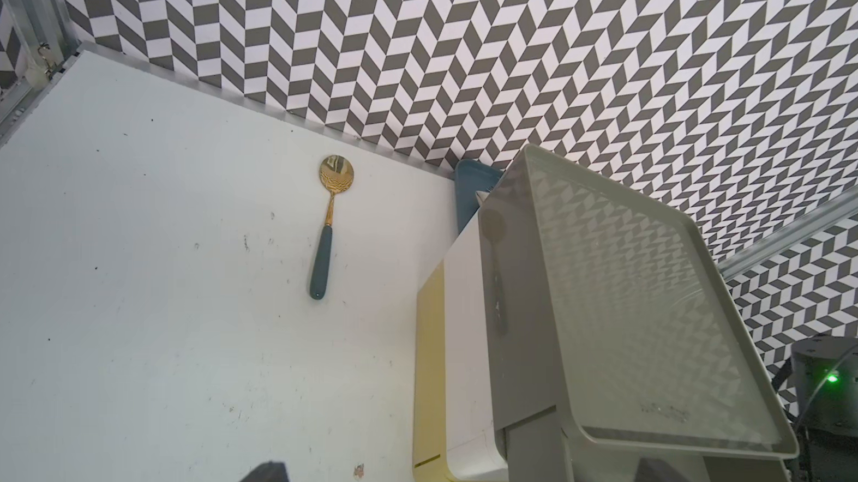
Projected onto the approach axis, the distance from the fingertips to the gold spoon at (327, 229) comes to 0.327 metres.
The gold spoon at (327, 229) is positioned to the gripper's left.
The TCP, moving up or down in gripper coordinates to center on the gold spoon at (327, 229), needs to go 0.071 metres down.
